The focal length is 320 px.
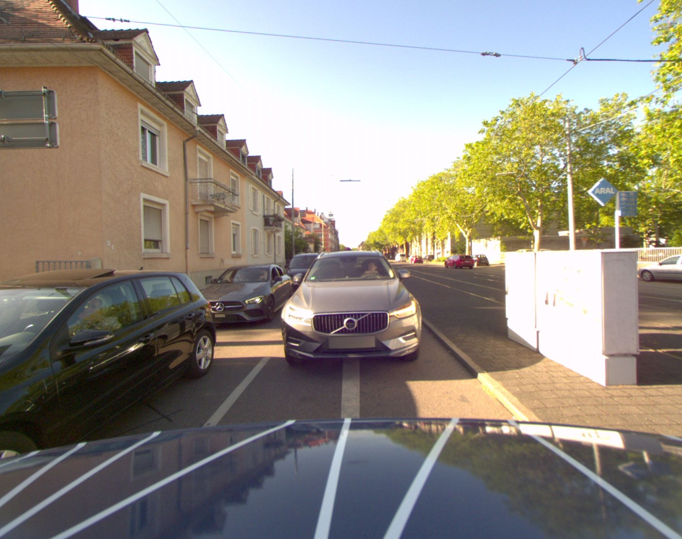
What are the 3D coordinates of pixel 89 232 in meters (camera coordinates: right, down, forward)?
(-7.28, -1.08, 9.37)

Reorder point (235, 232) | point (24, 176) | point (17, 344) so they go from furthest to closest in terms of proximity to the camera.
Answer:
point (235, 232)
point (24, 176)
point (17, 344)

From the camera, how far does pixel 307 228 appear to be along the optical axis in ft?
213

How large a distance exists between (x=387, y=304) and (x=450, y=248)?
67974 mm

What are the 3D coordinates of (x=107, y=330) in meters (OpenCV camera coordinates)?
(-2.28, 0.59, 3.18)

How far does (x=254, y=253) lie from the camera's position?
2442 cm

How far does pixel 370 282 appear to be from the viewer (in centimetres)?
560

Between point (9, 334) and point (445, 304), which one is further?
point (445, 304)

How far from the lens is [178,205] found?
44.4ft

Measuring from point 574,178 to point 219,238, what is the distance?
28277 mm

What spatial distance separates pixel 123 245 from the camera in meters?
10.3

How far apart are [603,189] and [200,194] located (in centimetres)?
2750

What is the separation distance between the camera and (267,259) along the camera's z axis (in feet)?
90.2

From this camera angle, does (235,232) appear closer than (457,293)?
No

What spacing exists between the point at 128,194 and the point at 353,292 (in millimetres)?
9568

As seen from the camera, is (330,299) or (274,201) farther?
(274,201)

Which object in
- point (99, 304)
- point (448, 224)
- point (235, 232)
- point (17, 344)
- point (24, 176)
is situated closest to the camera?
point (99, 304)

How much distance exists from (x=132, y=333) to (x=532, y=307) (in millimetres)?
4894

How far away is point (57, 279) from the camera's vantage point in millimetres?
9439

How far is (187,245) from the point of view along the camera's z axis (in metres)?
14.0

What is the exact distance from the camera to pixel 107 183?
9668mm

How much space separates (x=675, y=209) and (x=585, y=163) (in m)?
33.9

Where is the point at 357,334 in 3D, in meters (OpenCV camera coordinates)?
(0.20, 0.76, 3.77)
